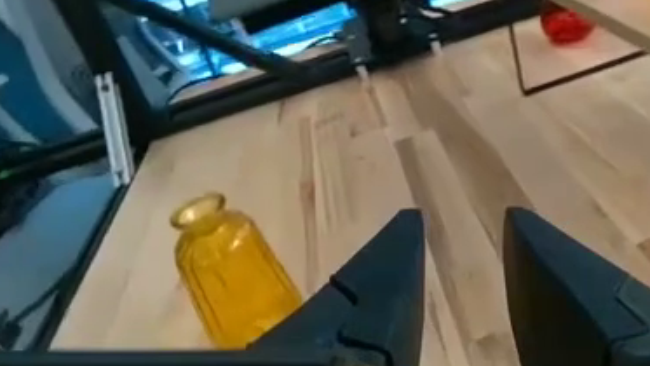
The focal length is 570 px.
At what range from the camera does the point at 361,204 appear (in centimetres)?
51.9

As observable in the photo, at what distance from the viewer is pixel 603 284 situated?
0.230ft

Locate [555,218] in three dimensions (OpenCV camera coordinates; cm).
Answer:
(17.4, 2.8, 41.2)

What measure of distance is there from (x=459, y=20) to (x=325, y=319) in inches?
30.73

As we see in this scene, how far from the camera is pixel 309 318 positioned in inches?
2.65

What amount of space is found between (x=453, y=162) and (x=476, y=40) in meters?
0.30

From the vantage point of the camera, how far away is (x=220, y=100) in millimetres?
824

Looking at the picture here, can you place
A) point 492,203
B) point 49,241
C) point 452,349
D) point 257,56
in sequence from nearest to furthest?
point 452,349 < point 492,203 < point 257,56 < point 49,241

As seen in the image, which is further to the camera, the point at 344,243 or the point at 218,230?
the point at 344,243

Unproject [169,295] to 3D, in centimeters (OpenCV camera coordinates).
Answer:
(-12.6, 9.3, 50.7)

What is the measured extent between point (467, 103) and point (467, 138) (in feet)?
0.25

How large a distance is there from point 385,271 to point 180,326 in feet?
1.38

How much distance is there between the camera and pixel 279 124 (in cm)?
72.9

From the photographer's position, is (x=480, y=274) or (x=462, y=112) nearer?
(x=480, y=274)

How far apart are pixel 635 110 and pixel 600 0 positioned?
177mm

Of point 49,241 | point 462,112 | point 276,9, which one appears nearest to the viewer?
point 462,112

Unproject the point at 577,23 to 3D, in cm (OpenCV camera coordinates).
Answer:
(30.3, -19.1, 63.4)

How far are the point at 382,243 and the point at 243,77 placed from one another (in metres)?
0.81

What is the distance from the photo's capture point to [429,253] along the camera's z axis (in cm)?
43.3

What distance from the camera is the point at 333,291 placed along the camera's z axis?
74 millimetres

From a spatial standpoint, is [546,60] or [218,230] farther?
[546,60]

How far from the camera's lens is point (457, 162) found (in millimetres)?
518

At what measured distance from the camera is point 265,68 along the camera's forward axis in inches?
30.77
